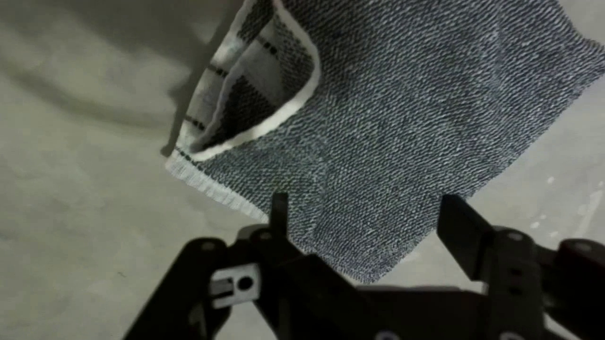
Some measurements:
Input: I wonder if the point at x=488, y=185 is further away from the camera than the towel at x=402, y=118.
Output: yep
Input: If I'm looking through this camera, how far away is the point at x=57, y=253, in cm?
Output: 31.5 centimeters
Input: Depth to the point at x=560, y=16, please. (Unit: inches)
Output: 9.1 inches
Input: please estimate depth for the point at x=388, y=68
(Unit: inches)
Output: 9.1 inches
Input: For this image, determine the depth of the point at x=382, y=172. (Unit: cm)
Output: 26.8 centimeters
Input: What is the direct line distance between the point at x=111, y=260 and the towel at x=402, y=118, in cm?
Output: 28.6 centimeters
